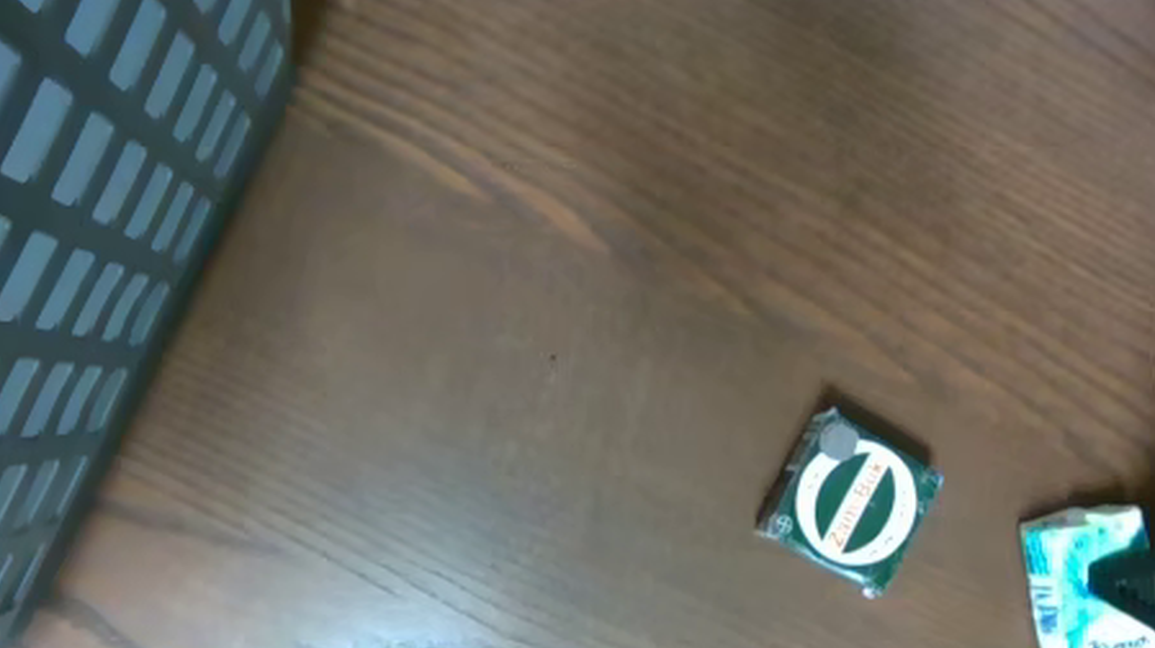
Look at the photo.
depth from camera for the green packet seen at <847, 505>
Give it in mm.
The camera is 377 millimetres from the green packet seen at <847, 505>.
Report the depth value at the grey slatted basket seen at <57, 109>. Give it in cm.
Somewhere near 21.0 centimetres.
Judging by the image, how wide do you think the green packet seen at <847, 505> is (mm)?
Roughly 66 millimetres.
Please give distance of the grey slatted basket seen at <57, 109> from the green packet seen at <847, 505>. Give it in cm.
Estimated: 31.1 centimetres.
